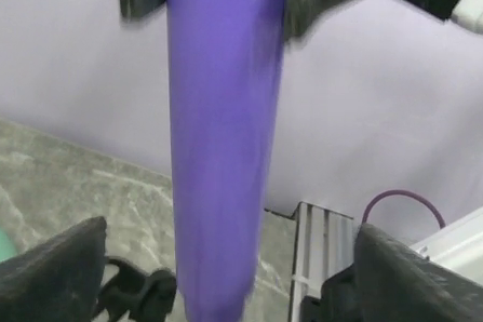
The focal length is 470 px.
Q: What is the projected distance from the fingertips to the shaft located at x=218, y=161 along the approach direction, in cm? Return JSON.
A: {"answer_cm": 0.9}
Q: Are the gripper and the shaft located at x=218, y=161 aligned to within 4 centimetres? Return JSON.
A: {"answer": true}
